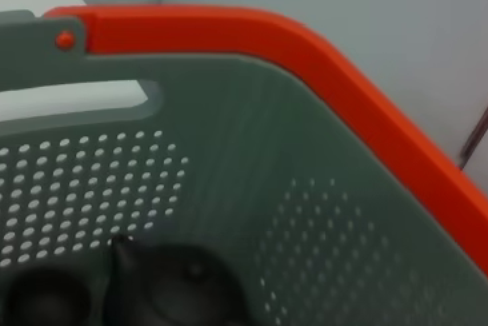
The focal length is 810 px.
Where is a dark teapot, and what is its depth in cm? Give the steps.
Pixel: (175, 307)
Edges: (104, 301), (246, 301)
Size in the image = 246 - 104 = 142 px
Actual size ≈ 7.9 cm
Depth = focal length · actual size / size in the image = 810 · 7.9 / 142 = 45.1 cm
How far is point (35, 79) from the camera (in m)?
0.370
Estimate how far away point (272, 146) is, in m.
0.448
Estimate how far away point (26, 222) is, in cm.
42.9
